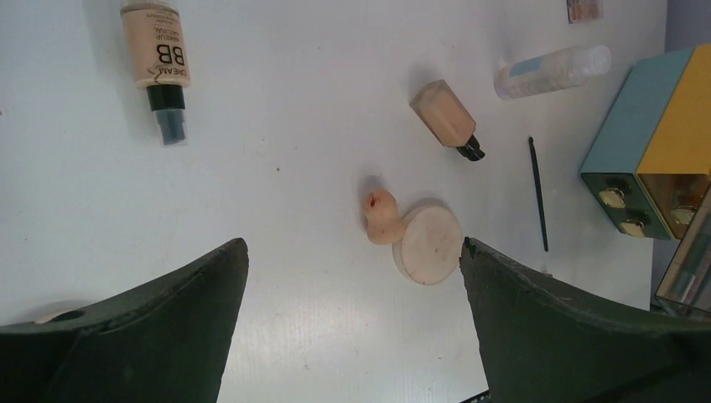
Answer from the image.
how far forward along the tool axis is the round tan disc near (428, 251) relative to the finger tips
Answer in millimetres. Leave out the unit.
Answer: 126
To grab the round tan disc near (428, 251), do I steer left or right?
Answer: right
